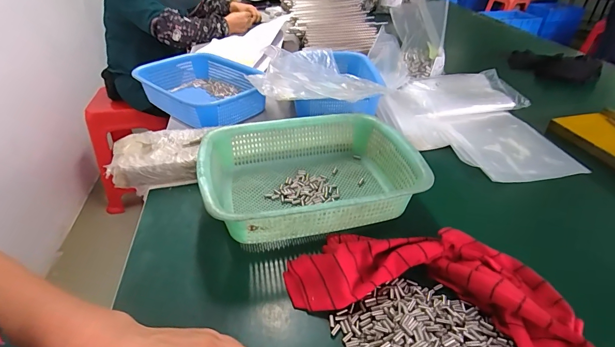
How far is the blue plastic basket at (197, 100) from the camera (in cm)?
75.9
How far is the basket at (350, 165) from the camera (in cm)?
49.5
